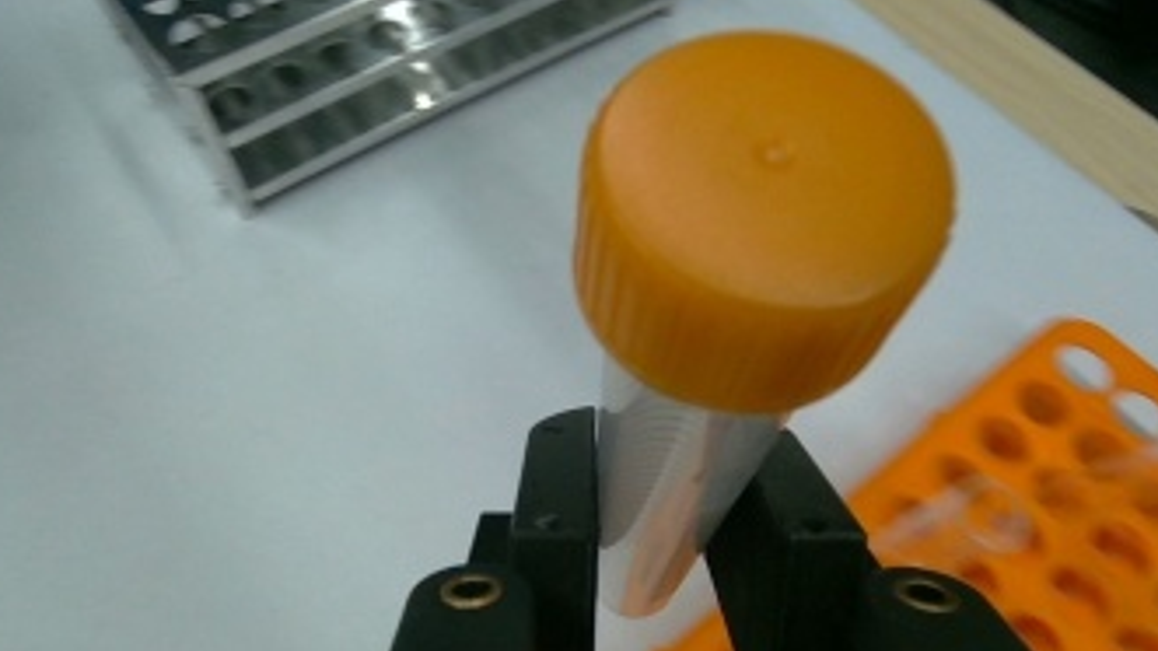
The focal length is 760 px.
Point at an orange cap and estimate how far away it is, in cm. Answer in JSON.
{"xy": [764, 218], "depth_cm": 4.3}
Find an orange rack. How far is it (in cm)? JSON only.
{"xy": [1061, 519], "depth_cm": 22.7}
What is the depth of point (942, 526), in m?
0.224
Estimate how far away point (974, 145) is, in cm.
36.3
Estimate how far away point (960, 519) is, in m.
0.226
